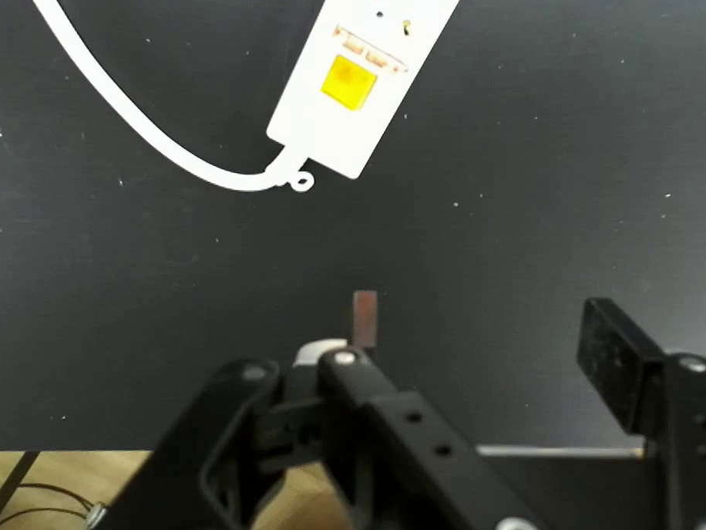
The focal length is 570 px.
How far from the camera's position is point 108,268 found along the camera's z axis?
0.362 meters

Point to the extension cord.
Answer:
[382, 94]

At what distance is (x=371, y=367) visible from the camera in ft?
0.402

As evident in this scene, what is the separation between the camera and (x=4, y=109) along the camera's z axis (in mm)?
310

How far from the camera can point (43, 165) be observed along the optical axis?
1.070 feet

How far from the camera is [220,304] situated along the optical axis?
37.2 centimetres

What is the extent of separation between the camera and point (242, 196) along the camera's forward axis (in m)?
0.331

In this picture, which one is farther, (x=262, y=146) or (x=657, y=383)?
(x=262, y=146)

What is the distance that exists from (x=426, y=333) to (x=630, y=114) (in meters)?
0.180

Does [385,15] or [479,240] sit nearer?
[385,15]

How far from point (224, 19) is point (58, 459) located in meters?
1.738

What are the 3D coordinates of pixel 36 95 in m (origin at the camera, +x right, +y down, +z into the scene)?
(-0.165, -0.089, 0.305)

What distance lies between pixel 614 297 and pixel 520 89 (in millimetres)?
153

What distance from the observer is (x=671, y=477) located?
0.078 metres

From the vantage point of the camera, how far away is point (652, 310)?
1.180ft

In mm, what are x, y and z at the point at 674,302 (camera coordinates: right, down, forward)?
(208, 24, 356)

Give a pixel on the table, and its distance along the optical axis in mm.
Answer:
(577, 177), 315 mm

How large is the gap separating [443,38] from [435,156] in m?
0.062

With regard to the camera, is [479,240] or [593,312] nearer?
[593,312]

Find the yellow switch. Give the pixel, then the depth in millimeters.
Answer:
(349,82), 256 millimeters
